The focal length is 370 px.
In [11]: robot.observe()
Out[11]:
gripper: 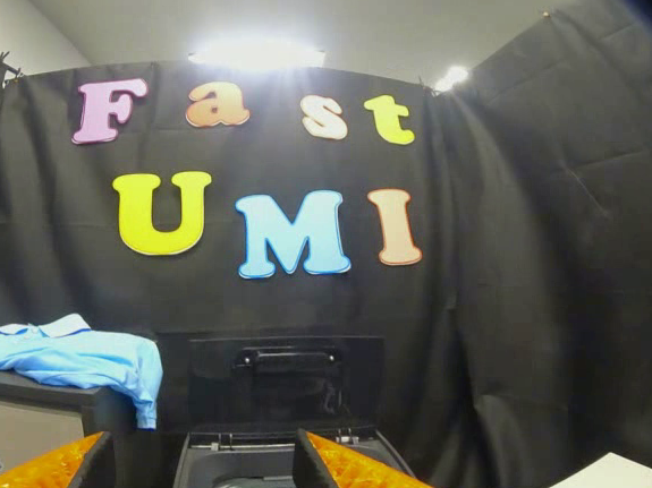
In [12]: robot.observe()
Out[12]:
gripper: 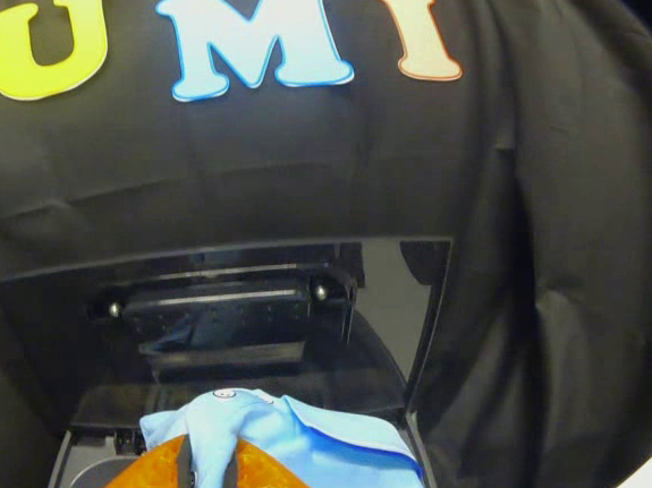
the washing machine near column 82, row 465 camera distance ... 240 mm.
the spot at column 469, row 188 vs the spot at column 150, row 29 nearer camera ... The spot at column 150, row 29.
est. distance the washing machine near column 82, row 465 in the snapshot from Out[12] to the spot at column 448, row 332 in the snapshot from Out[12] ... 949 mm.
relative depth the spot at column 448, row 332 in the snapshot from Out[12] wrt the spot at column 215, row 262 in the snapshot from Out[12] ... 757 mm.
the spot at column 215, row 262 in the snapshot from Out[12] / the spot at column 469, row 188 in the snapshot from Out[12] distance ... 735 mm.
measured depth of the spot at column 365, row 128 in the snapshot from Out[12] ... 712 mm.
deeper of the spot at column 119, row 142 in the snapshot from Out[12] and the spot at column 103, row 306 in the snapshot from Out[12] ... The spot at column 119, row 142 in the snapshot from Out[12].
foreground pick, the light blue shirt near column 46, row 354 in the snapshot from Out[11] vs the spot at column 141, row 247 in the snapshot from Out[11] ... The light blue shirt near column 46, row 354 in the snapshot from Out[11].
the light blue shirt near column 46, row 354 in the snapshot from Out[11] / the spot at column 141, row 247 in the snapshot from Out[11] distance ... 817 mm.
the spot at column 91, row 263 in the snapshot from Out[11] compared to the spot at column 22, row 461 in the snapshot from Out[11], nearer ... The spot at column 22, row 461 in the snapshot from Out[11].
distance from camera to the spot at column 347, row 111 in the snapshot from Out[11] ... 1350 mm.
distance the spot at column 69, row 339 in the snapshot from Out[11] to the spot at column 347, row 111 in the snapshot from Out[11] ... 1282 mm.
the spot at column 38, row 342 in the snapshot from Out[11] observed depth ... 344 mm.
